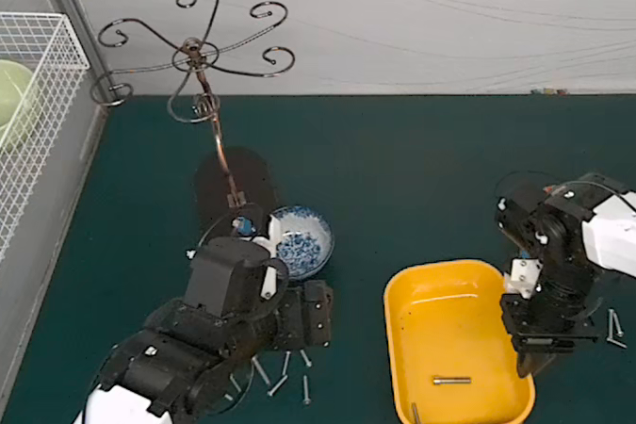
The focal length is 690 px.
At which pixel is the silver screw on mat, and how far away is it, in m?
(285, 372), 0.909 m
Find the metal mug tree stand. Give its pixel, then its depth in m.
(198, 96), 0.928 m
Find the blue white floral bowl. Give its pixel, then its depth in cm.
(305, 239), 102.8 cm
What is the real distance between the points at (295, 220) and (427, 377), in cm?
29.9
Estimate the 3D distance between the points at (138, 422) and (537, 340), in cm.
41.6
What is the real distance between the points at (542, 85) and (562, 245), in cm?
65.1
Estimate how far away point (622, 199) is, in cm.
64.9
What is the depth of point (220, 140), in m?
0.94
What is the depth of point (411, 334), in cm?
93.7
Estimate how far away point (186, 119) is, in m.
0.75
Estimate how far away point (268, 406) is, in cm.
89.1
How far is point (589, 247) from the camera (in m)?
0.65
